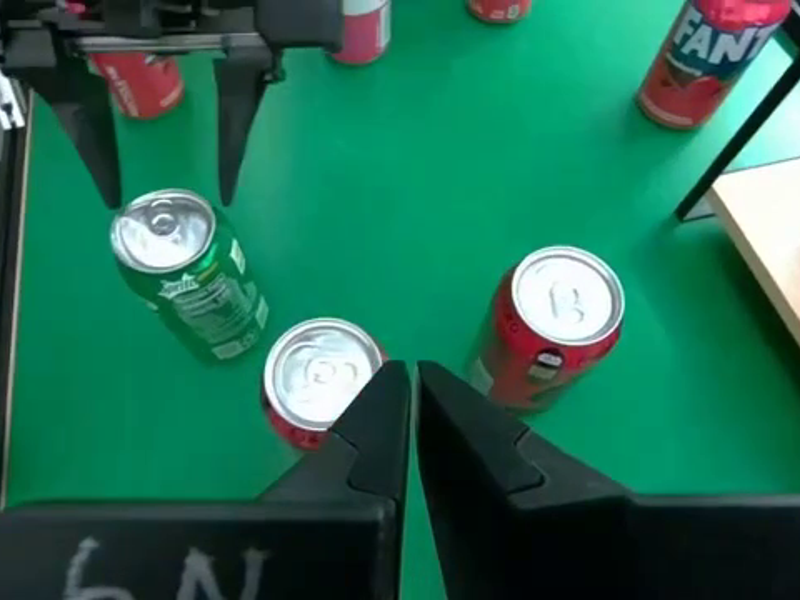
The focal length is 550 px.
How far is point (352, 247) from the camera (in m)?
0.420
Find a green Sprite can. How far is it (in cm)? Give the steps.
Pixel: (177, 249)
Opposite edges: (154, 309), (232, 234)
Size in pixels = √((232 - 154)² + (309 - 234)²) = 108 px
True size ≈ 5.8 cm
Depth = focal length · true size / size in pixels = 550 · 5.8 / 108 = 29.5 cm
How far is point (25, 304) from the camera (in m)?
0.406
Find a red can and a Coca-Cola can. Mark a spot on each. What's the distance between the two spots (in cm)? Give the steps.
Red can: at (550, 330), depth ≈ 25.6 cm
Coca-Cola can: at (325, 357), depth ≈ 25.4 cm
Gap across the image ≈ 10.6 cm
Depth gap = 25.6 - 25.4 = 0.2 cm
Distance = √(gap across the image² + depth gap²) = √(10.6² + 0.2²) = 10.6 cm
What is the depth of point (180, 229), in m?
0.284
